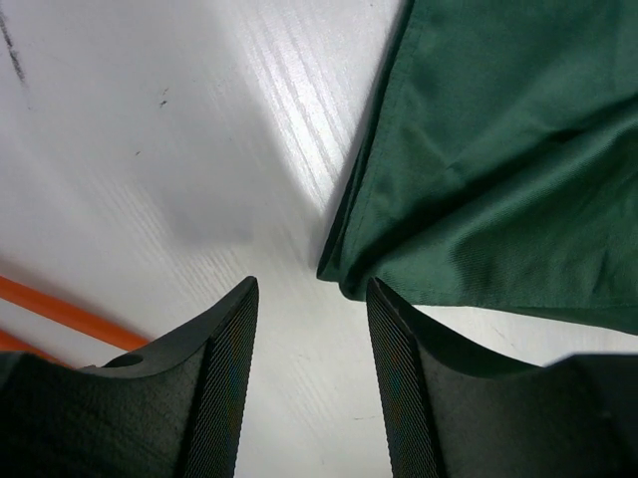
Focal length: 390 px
if the hand moves 34 millimetres straight ahead, does it still fall short of the napkin at (498, 149)

yes

Where's the napkin at (498, 149) relative to the claw, left or right? Tell me briefly.

The napkin at (498, 149) lies to the gripper's right.

